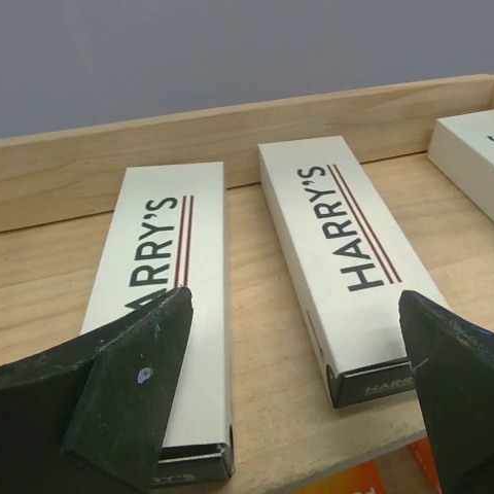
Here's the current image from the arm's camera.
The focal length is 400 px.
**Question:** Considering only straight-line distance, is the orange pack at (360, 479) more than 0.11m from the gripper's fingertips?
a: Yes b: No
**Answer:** a

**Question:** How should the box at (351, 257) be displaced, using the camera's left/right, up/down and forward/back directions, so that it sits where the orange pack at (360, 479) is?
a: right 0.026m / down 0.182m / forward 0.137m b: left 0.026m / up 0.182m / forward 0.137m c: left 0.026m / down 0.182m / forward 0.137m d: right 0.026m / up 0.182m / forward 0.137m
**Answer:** a

